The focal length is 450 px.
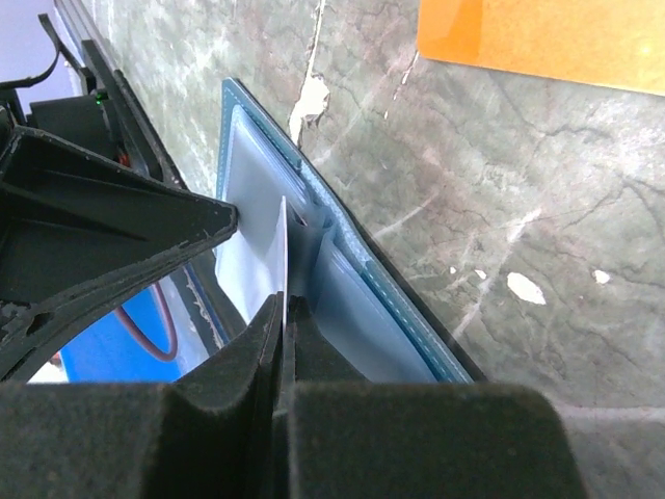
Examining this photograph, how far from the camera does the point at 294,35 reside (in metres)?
0.132

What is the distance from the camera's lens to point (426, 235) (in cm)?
11.0

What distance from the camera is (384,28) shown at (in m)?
0.102

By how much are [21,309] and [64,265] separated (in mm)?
24

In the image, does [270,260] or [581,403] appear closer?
[581,403]

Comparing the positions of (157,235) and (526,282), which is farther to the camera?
(157,235)

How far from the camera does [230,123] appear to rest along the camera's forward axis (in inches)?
7.14

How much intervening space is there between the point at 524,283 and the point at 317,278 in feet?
0.240

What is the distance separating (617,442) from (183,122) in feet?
0.778

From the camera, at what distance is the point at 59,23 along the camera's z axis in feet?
1.761

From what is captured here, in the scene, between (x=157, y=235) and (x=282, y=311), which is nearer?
(x=282, y=311)

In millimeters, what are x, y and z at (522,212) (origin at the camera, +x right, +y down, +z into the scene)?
(36, -7, 87)

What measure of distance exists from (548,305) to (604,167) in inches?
1.11

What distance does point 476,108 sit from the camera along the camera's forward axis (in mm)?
88

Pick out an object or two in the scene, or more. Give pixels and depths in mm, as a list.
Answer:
- holder (381,317): 127 mm

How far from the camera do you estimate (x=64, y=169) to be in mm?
155

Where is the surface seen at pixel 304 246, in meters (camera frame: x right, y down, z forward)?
(-0.009, -0.001, 0.149)

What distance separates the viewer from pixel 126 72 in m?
0.334
